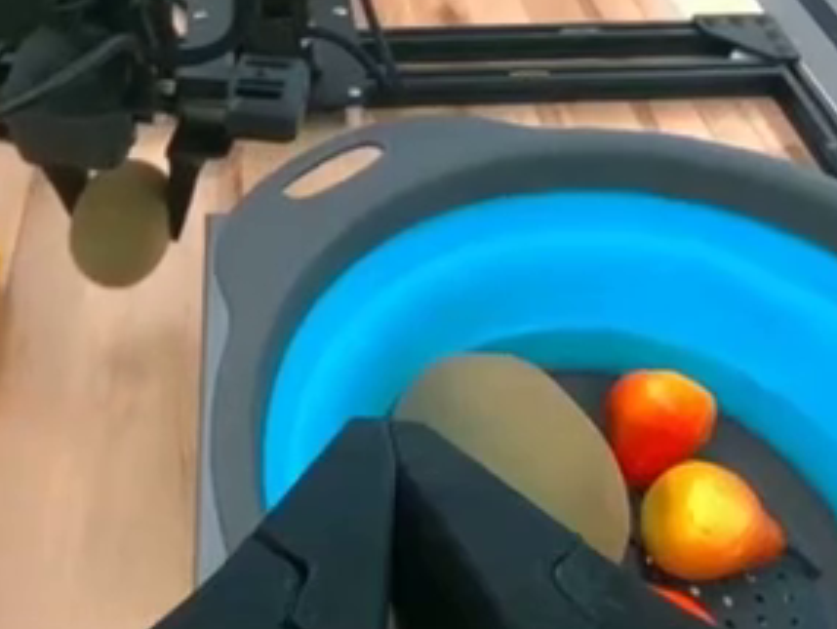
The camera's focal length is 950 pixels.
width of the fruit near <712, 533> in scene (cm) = 3.3
